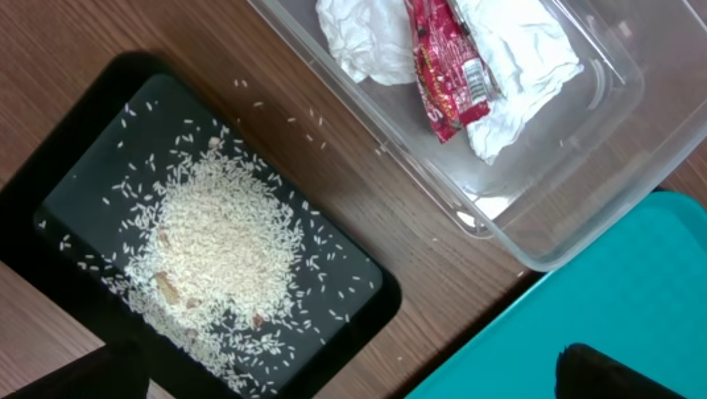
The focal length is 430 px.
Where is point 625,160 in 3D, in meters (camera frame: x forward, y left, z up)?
(0.343, -0.220, 0.031)

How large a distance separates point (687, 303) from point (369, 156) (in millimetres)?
319

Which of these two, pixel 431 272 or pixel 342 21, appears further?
pixel 431 272

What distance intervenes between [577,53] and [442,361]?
0.282m

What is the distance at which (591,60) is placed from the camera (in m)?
0.345

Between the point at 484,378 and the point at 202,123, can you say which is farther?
the point at 484,378

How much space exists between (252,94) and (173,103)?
0.201 ft

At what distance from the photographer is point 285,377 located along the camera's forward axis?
0.370 meters

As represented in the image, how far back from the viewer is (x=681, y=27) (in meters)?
0.276

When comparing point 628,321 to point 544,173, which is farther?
point 628,321

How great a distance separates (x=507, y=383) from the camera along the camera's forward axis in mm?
383

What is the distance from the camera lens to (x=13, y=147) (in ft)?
1.103

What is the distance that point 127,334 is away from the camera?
348 mm

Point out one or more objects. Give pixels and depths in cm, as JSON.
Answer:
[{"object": "black tray", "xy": [367, 315], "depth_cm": 36.4}]

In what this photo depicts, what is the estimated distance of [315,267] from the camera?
1.173 feet

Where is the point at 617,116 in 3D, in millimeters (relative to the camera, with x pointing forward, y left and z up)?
(348, -216, 67)

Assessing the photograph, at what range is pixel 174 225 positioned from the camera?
34.5 centimetres

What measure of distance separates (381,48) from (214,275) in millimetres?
222
